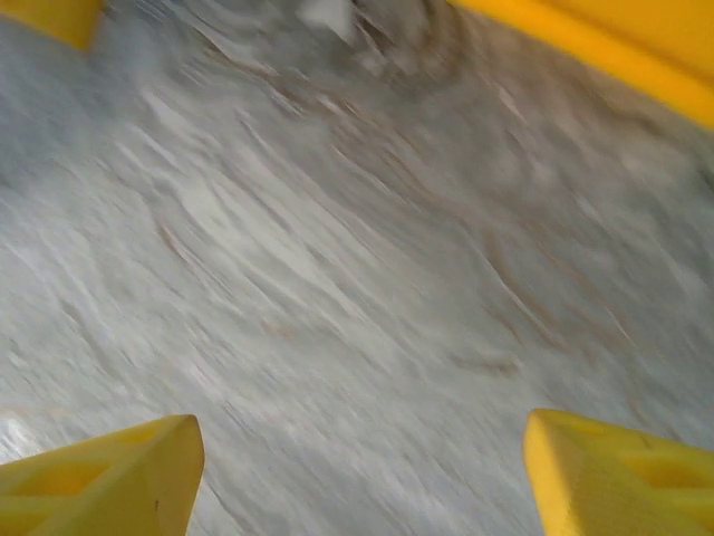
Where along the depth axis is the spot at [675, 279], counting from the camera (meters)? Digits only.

0.148

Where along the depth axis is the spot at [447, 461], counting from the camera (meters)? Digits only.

0.161

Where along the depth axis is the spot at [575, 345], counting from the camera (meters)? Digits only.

0.153

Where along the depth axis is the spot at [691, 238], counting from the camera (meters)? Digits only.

0.147

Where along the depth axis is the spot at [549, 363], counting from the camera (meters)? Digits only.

0.155

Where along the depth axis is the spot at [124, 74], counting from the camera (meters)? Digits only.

0.187

